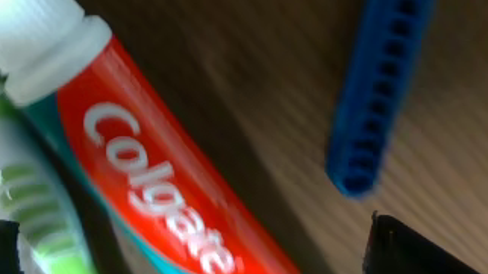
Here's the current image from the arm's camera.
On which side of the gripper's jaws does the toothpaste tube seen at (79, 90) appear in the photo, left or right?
Left
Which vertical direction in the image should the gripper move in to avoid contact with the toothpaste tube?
Down
